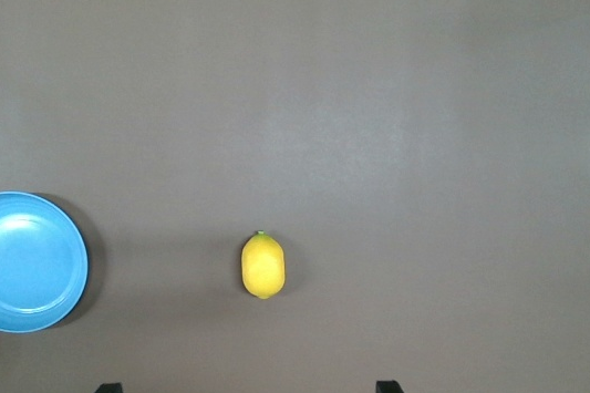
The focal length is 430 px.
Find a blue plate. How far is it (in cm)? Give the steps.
Pixel: (14, 252)
Endpoints: (14, 192), (14, 331)
Apparent span = 331 - 192 = 139 px
Real span ~ 19.7 cm
Distance from the camera = focal length * real span / apparent span = 430 * 19.7 / 139 = 60.9 cm
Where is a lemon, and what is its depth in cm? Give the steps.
Pixel: (262, 255)
Endpoints: (263, 233), (263, 298)
Apparent span = 298 - 233 = 65 px
Real span ~ 8.9 cm
Distance from the camera = focal length * real span / apparent span = 430 * 8.9 / 65 = 58.9 cm
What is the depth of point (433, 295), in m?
0.638
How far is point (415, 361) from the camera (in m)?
0.647
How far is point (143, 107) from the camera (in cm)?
60.1
